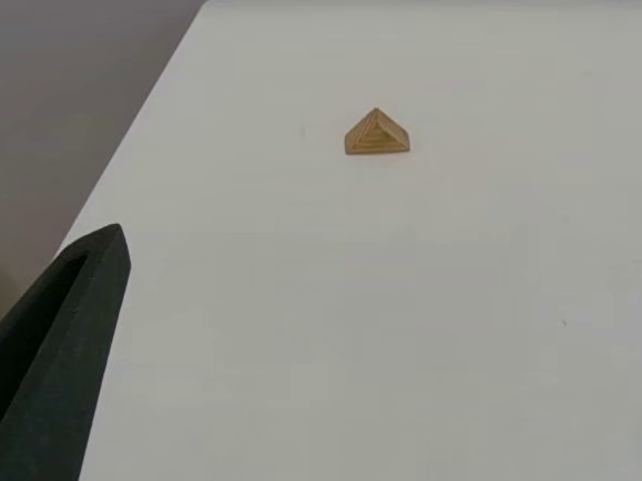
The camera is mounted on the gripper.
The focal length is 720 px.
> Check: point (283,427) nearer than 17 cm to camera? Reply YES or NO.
NO.
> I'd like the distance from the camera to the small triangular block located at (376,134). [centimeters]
Roughly 53 cm.
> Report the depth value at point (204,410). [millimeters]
Close to 375 mm.
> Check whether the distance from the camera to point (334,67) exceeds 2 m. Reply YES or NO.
NO.
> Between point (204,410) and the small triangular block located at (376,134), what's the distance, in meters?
Best guess: 0.25 m.
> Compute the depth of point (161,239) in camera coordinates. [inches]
Close to 19 in.
